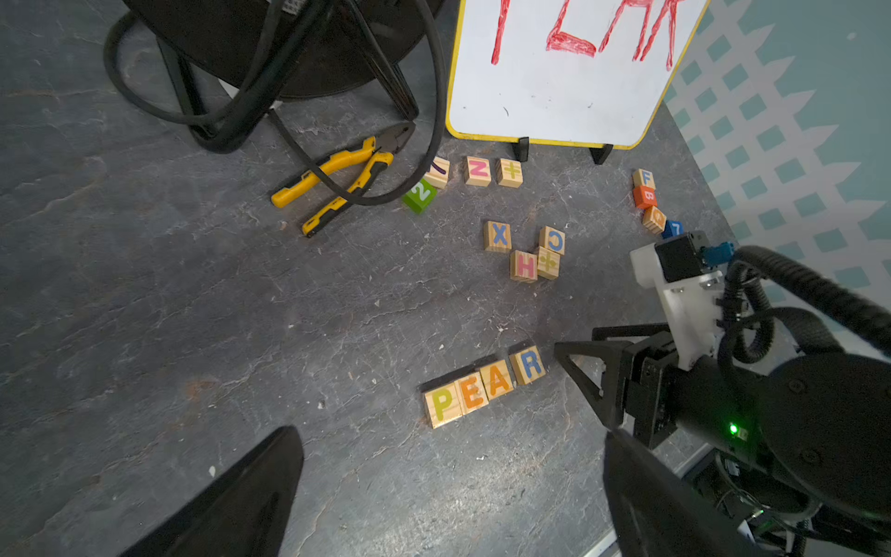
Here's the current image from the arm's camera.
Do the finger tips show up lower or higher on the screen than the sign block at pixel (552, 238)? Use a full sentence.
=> The finger tips are lower in the photo.
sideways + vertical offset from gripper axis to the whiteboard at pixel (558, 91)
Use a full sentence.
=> The alignment correction needed for the whiteboard in the gripper frame is 0.135 m to the right and 0.099 m up.
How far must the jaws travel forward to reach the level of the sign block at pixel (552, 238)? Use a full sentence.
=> For the fingertips to be even with the sign block at pixel (552, 238), the arm must advance 0.301 m.
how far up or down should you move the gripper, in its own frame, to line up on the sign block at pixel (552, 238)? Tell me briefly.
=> It's 0.054 m down.
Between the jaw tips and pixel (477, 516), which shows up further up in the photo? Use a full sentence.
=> In the photo, the jaw tips appear further up.
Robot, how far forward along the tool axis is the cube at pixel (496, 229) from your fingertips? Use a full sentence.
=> The forward distance from the fingertips along the approach axis to the cube at pixel (496, 229) is 0.282 m.
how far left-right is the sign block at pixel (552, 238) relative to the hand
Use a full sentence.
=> For the fingers to line up with the sign block at pixel (552, 238), the hand should shift 0.128 m to the right.
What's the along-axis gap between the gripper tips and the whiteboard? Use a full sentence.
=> Projected onto the approach axis, the distance from the fingertips to the whiteboard comes to 0.377 m.
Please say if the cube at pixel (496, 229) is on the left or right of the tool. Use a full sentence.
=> From the hand's current position, the cube at pixel (496, 229) is to the right.
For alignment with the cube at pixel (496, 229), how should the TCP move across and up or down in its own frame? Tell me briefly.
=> Go 0.055 m to the right and 0.036 m down.
